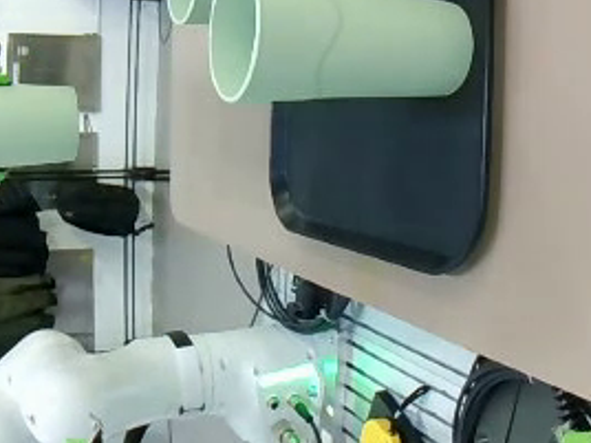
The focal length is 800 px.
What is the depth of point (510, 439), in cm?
69.7
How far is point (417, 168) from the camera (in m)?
0.584
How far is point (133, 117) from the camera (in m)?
4.354
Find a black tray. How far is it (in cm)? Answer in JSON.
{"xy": [380, 177], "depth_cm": 63.3}
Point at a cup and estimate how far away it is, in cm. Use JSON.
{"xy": [296, 34], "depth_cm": 44.9}
